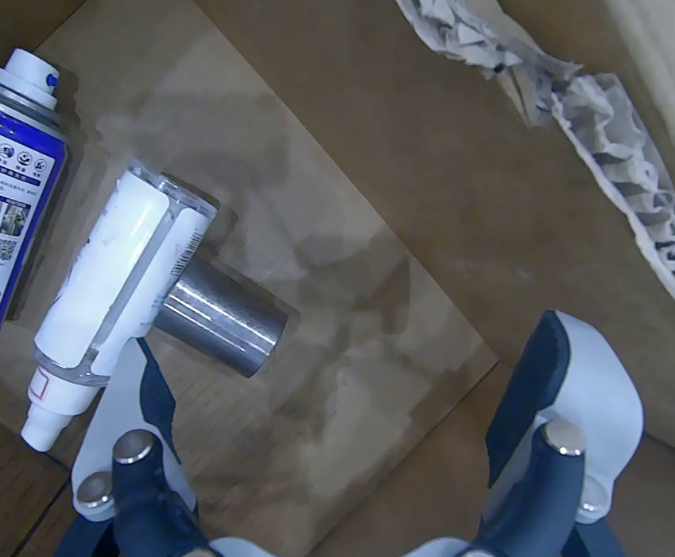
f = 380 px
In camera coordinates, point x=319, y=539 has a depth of 231 millimeters.
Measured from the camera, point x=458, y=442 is 219 millimeters away.
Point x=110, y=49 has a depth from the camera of 177 millimeters.
